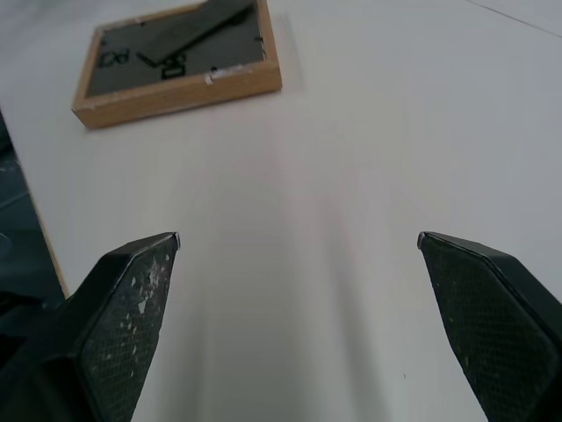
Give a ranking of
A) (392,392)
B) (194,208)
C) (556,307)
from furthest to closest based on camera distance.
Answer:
(194,208)
(392,392)
(556,307)

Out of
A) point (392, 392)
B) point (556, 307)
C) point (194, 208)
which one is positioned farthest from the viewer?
point (194, 208)

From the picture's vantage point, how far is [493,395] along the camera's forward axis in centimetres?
6.8

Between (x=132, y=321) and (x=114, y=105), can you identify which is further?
(x=114, y=105)

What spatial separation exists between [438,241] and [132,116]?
225mm

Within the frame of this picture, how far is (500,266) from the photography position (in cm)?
7.0

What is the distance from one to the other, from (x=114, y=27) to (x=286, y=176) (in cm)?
20.7

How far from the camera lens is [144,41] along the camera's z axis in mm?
265

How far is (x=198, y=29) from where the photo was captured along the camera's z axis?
0.259 meters

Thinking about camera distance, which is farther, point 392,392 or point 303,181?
point 303,181

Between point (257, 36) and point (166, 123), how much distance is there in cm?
9.0

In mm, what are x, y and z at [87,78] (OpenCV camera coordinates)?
(-139, -97, 252)

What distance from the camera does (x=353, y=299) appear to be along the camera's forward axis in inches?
6.67

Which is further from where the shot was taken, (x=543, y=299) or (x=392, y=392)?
(x=392, y=392)

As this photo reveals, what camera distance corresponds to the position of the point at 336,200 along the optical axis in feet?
0.649

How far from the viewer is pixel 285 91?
24.8 centimetres

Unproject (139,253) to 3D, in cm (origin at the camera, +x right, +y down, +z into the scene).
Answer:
(-3.1, 1.0, 7.7)

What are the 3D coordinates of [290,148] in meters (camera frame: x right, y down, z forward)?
(0.009, -0.040, 0.220)

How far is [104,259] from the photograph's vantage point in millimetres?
74

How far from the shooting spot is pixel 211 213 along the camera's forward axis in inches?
7.97

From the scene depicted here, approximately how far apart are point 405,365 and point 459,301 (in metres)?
0.085

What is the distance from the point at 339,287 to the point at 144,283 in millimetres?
116

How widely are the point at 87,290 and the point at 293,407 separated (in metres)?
0.118
